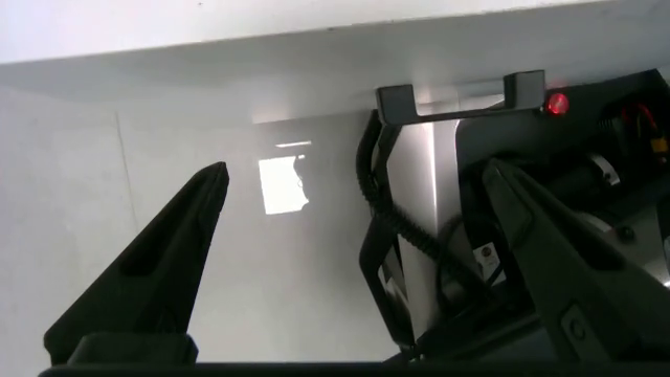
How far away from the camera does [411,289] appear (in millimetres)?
513

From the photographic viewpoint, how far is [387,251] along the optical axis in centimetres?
48.6

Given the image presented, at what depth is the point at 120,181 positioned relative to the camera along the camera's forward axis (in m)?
0.670

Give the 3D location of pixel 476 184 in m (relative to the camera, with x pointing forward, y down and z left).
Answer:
(0.449, -0.013, -0.188)

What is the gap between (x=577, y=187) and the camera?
18.04 inches

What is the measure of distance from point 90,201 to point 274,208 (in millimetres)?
362

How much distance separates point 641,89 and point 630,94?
0.013 meters

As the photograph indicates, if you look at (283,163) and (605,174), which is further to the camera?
(283,163)

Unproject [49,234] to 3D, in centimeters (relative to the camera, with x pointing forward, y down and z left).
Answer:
(68.7, 7.9, 57.1)

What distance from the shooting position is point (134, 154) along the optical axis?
2.151ft

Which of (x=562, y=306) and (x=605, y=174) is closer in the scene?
(x=562, y=306)

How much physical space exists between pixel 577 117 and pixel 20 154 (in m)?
0.924

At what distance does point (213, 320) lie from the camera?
76.3cm

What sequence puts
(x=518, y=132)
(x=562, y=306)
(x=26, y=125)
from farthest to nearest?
1. (x=26, y=125)
2. (x=518, y=132)
3. (x=562, y=306)

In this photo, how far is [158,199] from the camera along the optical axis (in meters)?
0.685

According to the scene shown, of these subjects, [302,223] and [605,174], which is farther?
[302,223]

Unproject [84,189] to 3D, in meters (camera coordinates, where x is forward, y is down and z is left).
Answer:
(0.667, -0.011, 0.487)

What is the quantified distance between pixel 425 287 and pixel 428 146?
0.688ft

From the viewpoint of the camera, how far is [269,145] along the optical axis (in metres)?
0.660

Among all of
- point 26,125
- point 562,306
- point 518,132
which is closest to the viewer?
point 562,306

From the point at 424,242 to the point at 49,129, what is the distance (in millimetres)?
687

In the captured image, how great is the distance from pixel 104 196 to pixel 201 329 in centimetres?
34.9

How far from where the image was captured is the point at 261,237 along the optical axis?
2.330 ft
